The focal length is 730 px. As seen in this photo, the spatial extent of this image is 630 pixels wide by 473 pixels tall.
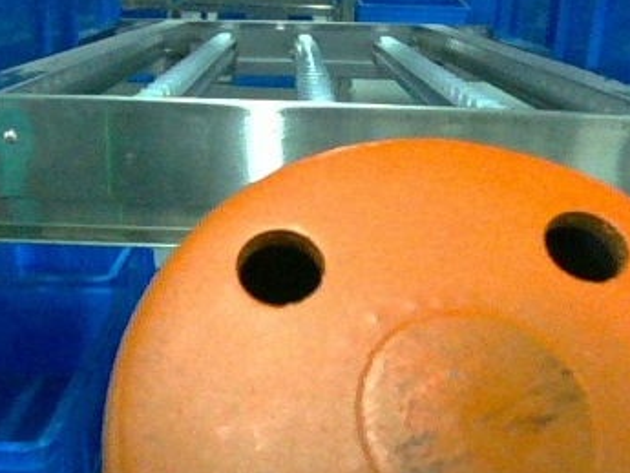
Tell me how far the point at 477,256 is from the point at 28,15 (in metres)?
0.736

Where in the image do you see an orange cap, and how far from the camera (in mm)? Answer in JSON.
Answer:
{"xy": [473, 430], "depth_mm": 71}

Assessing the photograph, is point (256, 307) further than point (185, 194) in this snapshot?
No

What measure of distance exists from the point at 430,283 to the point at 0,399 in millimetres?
1140

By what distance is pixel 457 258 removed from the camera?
82 mm

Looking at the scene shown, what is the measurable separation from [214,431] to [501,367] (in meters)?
0.030

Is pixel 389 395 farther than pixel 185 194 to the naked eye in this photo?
No

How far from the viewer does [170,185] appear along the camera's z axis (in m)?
0.469

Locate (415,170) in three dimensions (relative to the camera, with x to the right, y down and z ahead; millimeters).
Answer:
(12, -8, 89)

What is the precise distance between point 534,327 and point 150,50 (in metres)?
0.964

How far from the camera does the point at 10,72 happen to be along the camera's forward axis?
22.91 inches

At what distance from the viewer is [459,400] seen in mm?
73

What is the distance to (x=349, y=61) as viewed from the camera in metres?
1.320

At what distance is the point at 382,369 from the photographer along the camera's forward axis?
74 millimetres

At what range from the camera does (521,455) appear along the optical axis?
0.233 feet

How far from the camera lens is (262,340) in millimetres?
76

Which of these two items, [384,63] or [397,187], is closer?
[397,187]

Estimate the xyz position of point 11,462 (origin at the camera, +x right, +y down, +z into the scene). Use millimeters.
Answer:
(-313, 234, 730)
